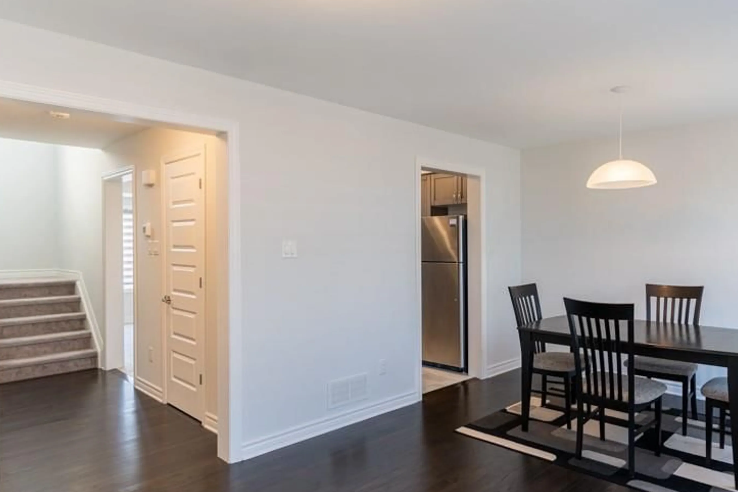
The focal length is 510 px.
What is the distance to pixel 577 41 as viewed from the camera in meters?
2.53

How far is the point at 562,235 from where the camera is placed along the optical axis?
5.10m

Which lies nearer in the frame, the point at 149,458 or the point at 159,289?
the point at 149,458

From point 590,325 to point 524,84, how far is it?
1.60 m

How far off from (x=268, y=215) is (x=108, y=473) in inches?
71.0

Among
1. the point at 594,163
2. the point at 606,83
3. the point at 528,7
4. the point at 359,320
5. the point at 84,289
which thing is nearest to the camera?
the point at 528,7

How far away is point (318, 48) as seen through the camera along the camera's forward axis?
2763 mm

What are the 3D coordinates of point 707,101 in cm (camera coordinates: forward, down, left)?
(352, -107, -250)

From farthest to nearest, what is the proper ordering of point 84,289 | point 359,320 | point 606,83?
point 84,289
point 359,320
point 606,83

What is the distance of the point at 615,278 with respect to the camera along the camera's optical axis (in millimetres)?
4673

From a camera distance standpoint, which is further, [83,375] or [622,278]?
[83,375]

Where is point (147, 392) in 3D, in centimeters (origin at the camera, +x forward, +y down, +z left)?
(488, 134, 199)

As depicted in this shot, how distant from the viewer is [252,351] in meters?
3.38

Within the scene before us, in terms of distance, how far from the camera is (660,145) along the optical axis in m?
4.36

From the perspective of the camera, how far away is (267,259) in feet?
11.3

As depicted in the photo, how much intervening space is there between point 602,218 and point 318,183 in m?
2.85

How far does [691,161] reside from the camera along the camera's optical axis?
4159 mm

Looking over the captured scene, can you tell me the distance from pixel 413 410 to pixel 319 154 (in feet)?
7.10

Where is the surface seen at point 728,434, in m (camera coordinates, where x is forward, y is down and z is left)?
(3.31, 1.34, -2.55)

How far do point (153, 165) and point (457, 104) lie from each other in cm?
274

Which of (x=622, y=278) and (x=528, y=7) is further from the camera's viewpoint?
(x=622, y=278)

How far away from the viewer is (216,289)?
353 cm

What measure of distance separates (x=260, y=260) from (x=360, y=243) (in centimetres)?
87
